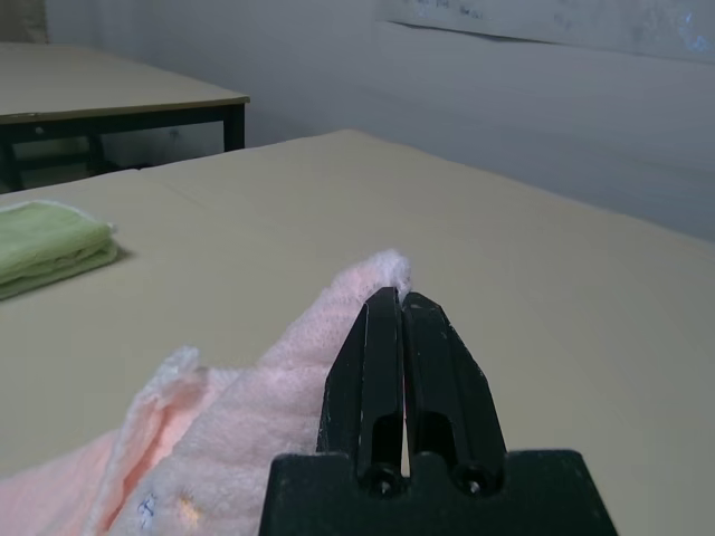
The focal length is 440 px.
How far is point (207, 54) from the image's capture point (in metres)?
2.06

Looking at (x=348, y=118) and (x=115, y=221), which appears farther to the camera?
(x=348, y=118)

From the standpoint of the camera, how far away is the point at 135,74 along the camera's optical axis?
152.9cm

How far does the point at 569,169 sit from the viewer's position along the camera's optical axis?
1.26 metres

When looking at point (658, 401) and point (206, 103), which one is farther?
point (206, 103)

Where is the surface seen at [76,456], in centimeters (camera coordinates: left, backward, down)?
(17.9, -28.1, 12.0)

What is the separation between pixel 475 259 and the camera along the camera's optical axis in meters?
0.60

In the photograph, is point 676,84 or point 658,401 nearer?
point 658,401

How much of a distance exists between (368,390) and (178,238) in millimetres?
530

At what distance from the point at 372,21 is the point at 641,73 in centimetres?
87.2

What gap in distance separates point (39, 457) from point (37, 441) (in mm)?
15

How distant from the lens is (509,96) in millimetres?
1308

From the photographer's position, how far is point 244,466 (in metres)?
0.12

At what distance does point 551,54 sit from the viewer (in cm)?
120.6

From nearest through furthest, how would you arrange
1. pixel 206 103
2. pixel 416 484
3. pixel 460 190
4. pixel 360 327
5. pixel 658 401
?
pixel 416 484 < pixel 360 327 < pixel 658 401 < pixel 460 190 < pixel 206 103

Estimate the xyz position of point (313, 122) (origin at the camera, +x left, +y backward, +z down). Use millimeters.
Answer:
(161, -1810, -618)

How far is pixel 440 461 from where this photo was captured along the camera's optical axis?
66 mm

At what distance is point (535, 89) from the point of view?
1258 millimetres

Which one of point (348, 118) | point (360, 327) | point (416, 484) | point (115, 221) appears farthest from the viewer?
point (348, 118)

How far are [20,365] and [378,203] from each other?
1.761 feet

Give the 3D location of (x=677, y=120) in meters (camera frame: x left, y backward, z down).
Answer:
(-0.811, -1.079, -0.379)

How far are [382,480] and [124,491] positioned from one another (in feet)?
0.74

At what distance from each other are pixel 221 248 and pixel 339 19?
1.39 meters
